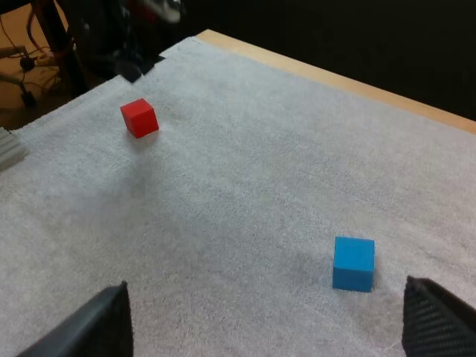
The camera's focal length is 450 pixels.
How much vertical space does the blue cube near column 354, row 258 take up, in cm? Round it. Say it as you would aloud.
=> four centimetres
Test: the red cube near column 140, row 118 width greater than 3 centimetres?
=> yes
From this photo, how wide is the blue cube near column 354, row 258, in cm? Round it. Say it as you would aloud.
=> four centimetres
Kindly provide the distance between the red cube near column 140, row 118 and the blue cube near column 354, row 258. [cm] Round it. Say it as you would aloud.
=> thirty-eight centimetres
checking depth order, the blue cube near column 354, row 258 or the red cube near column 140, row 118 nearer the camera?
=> the blue cube
